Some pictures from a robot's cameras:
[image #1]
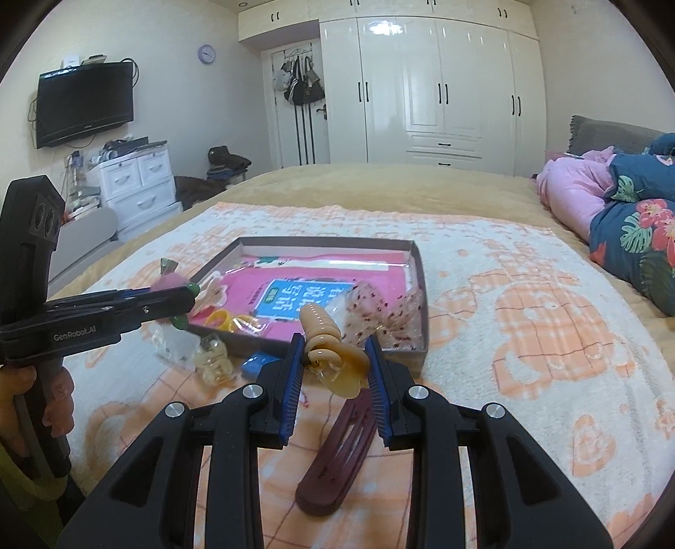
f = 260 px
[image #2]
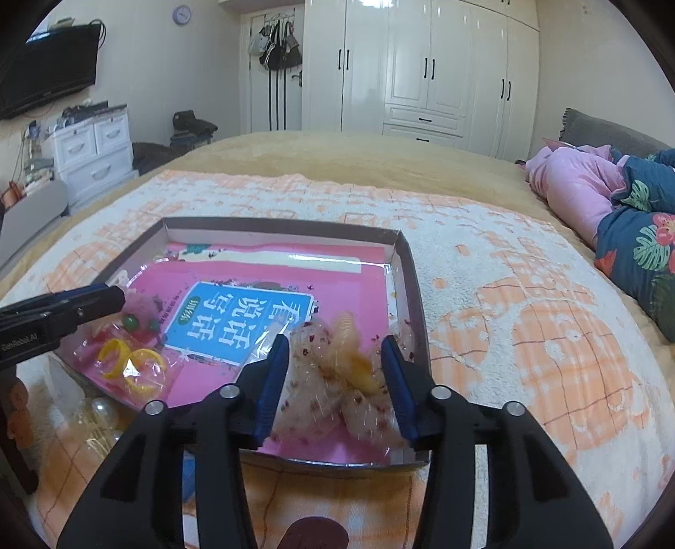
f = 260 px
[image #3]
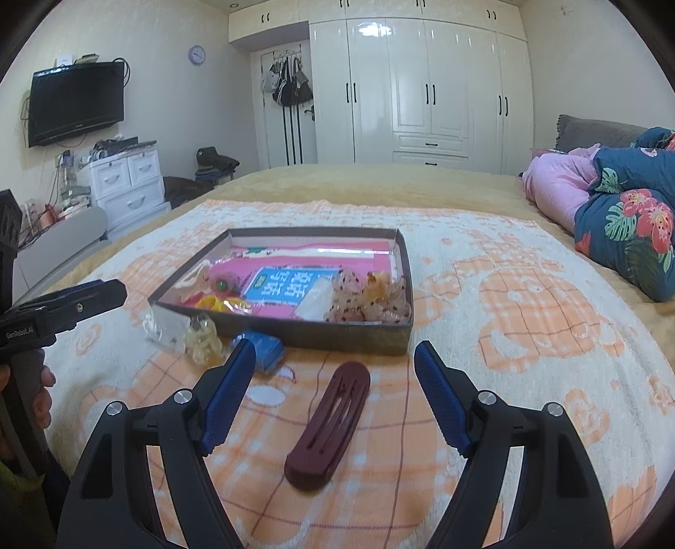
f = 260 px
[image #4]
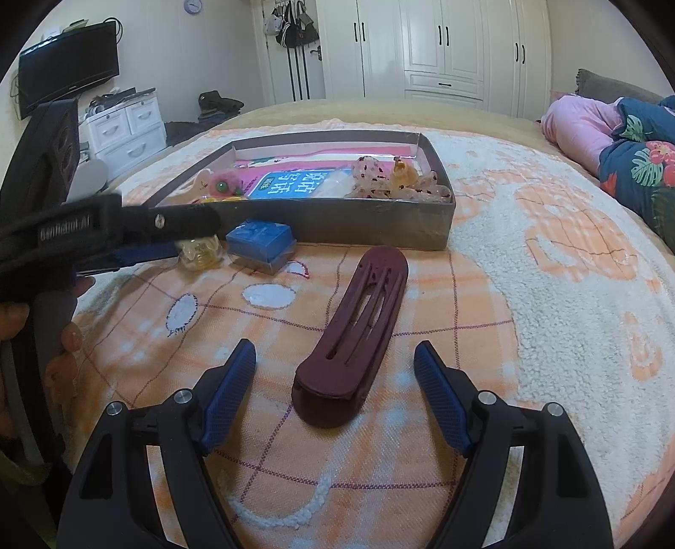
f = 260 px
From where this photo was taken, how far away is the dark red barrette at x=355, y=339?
0.120 metres
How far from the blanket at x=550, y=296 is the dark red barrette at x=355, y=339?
0.137 metres
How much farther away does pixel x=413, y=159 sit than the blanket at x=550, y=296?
0.199 metres
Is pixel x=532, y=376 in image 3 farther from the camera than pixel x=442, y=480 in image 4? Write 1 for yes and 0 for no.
1
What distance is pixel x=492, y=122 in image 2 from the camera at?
1.883 metres
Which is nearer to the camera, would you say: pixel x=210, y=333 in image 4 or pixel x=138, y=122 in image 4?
pixel x=210, y=333 in image 4
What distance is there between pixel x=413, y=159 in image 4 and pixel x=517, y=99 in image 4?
2.634 metres
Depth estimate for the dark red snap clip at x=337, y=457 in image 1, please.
0.150 metres
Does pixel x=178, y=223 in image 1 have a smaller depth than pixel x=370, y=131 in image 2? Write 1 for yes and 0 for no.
1
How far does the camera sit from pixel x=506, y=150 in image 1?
2.014 metres
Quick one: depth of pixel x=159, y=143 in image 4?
1.209 metres
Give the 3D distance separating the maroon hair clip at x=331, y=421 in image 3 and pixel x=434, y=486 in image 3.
0.088 metres
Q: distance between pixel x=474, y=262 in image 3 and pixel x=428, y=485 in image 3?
0.328 metres
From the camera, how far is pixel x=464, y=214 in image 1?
0.620 metres
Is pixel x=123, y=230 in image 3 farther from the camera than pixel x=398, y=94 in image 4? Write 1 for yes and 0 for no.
0
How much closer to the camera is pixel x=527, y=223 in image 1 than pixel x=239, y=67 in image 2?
1.736 metres
